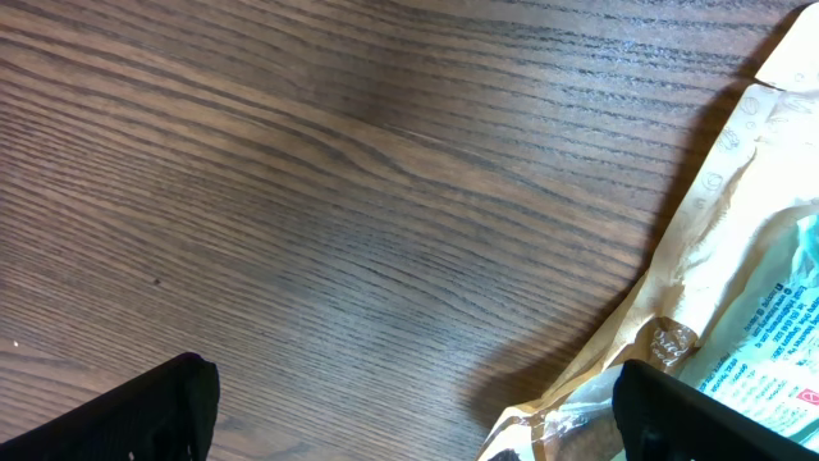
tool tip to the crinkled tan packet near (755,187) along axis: 5.9 cm
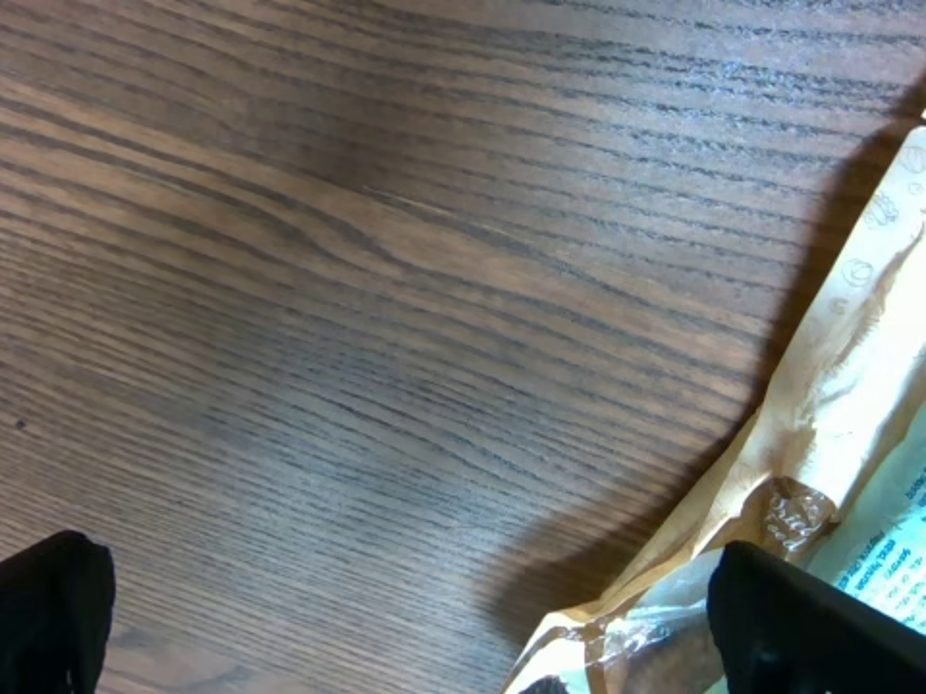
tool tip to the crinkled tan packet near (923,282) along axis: 5.9 cm
